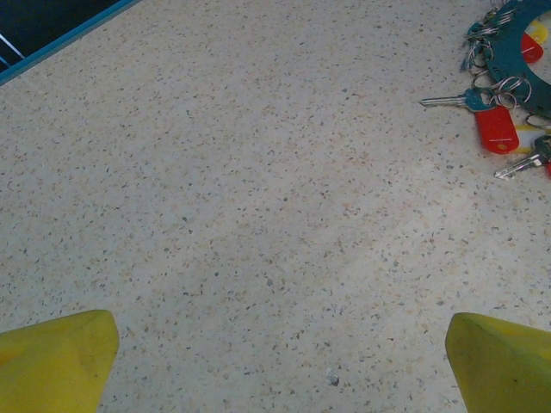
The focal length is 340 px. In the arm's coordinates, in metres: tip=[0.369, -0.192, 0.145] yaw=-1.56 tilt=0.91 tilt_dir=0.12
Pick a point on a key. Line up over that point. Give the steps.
Key: at (540, 157)
Where the gripper would land: (309, 345)
Error right in the picture ≈ 0.165 m
Error up in the picture ≈ 0.121 m
Picture right, in the arm's axes = (cos(yaw), sin(yaw)) = (cos(-1.56), sin(-1.56)) = (0.011, -1.000)
Picture up, in the arm's axes = (-sin(yaw), cos(yaw)) = (1.000, 0.011)
Move = error right · picture right + error up · picture up = 0.165 · (0.011, -1.000) + 0.121 · (1.000, 0.011) = (0.123, -0.164) m
New position = tip + move = (0.369, -0.192) + (0.123, -0.164) = (0.492, -0.356) m
Distance to move = √(0.123² + (-0.164)²) = 0.205 m
Lined up to begin with (within 0.02 m)? 0.205 ≥ 0.02, so no
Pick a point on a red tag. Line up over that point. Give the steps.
Red tag: at (494, 122)
Where the gripper would land: (309, 345)
Error right in the picture ≈ 0.140 m
Error up in the picture ≈ 0.149 m
Picture right, in the arm's axes = (cos(yaw), sin(yaw)) = (cos(-1.56), sin(-1.56)) = (0.011, -1.000)
Picture up, in the arm's axes = (-sin(yaw), cos(yaw)) = (1.000, 0.011)
Move = error right · picture right + error up · picture up = 0.140 · (0.011, -1.000) + 0.149 · (1.000, 0.011) = (0.151, -0.138) m
New position = tip + move = (0.369, -0.192) + (0.151, -0.138) = (0.520, -0.330) m
Distance to move = √(0.151² + (-0.138)²) = 0.205 m
Lined up to begin with (within 0.02 m)? 0.205 ≥ 0.02, so no
